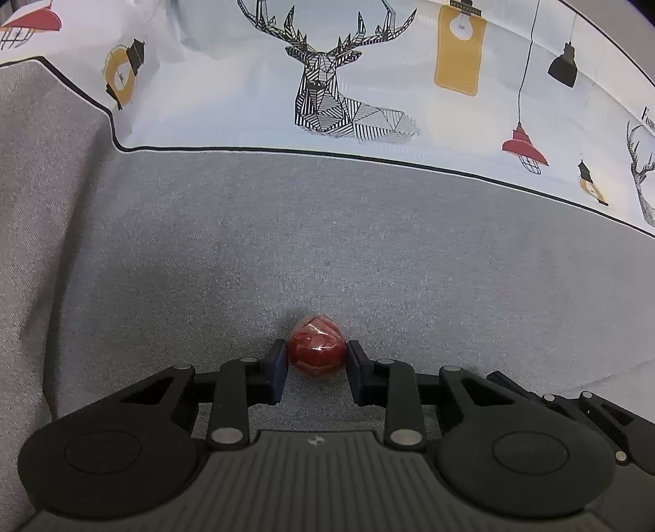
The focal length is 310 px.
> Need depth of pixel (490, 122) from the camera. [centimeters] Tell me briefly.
In this image, the depth of pixel (490, 122) is roughly 28.3 cm.
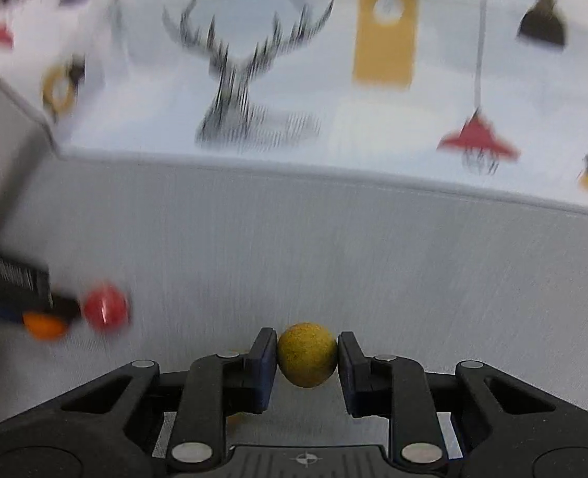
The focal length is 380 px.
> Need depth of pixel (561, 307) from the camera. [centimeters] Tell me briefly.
In this image, the depth of pixel (561, 307) is roughly 21.7 cm.
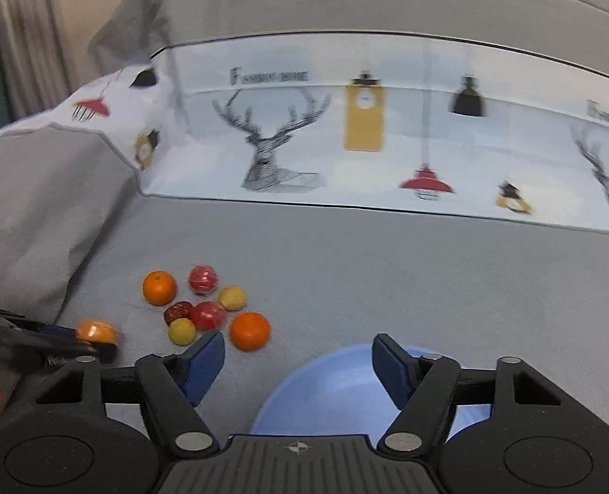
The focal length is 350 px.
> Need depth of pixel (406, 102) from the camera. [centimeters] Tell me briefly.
In this image, the depth of pixel (406, 102) is roughly 50.3 cm.
